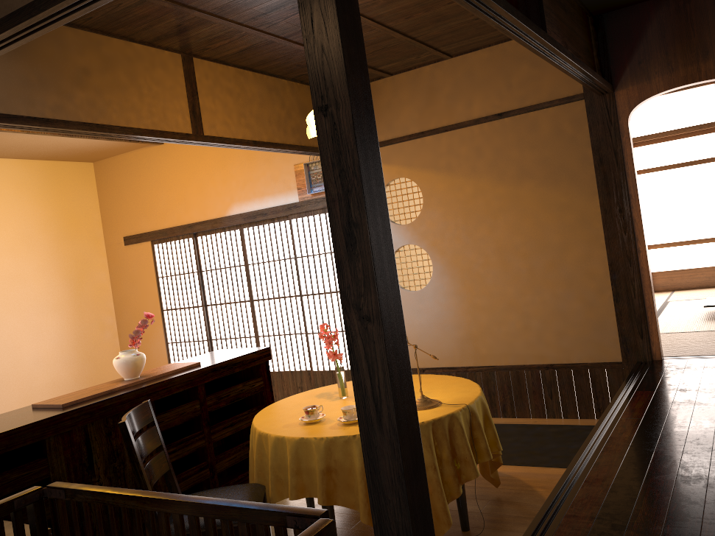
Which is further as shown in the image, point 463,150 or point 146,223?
point 146,223

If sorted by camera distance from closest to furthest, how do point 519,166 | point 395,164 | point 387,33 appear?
point 387,33 < point 519,166 < point 395,164

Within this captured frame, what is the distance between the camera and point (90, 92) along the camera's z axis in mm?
3699

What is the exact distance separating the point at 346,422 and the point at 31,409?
1.68m

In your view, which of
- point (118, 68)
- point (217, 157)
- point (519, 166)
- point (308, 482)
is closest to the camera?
point (308, 482)

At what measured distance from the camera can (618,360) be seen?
4979 millimetres

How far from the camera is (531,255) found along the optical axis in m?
5.24

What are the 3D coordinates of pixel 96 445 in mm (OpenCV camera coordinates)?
(-1355, 921, 3401)

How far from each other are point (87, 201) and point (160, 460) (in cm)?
529

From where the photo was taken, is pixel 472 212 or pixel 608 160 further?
pixel 472 212

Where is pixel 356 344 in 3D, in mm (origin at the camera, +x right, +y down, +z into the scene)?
(-2, 179, 1542)

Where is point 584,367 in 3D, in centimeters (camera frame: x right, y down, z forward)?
(176, 77, 511)

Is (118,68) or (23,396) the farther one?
(23,396)

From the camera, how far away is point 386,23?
4.37 meters

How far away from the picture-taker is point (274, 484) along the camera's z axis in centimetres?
330

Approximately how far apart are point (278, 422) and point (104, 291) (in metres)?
4.99

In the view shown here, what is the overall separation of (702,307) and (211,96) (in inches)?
216

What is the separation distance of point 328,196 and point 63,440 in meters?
2.43

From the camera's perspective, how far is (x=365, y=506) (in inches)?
120

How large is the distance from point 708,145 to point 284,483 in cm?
1141

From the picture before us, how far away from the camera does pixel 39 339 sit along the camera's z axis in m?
7.04

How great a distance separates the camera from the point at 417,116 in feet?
18.4

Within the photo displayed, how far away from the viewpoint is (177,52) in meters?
4.30
